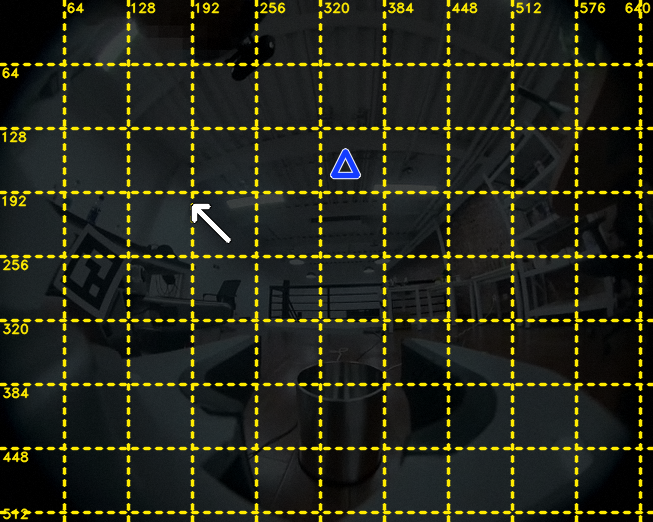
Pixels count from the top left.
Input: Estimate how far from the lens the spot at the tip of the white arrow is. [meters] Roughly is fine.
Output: Approximately 2.7m
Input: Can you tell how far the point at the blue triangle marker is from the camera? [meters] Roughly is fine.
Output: Approximately 2.6m
